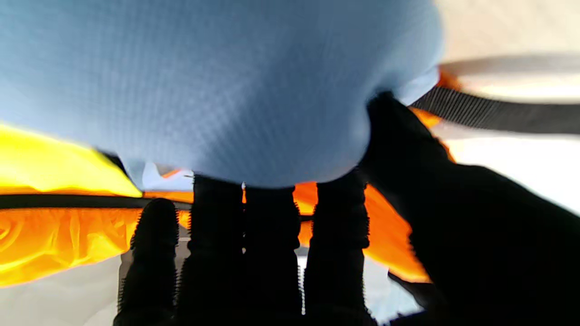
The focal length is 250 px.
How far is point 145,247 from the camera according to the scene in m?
0.108

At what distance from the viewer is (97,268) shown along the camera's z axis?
500 millimetres

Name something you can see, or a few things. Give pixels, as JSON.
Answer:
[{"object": "blue fabric", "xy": [217, 85]}]

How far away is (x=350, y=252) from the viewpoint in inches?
3.71

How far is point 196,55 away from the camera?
5.9cm

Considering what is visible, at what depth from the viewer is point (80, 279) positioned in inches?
19.18

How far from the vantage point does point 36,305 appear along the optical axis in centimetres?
45.4
